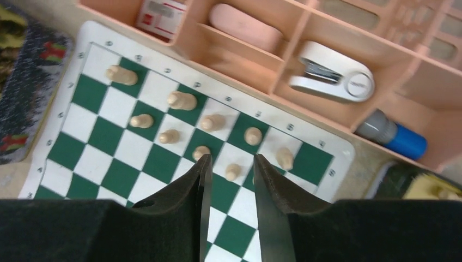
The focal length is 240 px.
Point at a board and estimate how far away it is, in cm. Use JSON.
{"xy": [101, 158], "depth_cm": 27.6}
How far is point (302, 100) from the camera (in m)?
0.223
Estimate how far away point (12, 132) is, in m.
0.251
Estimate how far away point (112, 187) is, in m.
0.277
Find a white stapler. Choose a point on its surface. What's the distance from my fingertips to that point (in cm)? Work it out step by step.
Where the fingertips would meet: at (232, 159), depth ~ 15.0 cm
White stapler: at (337, 79), depth ~ 19.8 cm
Forward = object depth - fingertip depth = 19.8 - 15.0 = 4.8 cm
Right of the fingertips ~ 8.8 cm
Down from the fingertips ~ -6.2 cm
Straight-line distance = sqrt(forward**2 + right**2 + down**2) = sqrt(4.8**2 + 8.8**2 + (-6.2)**2) = 11.8 cm
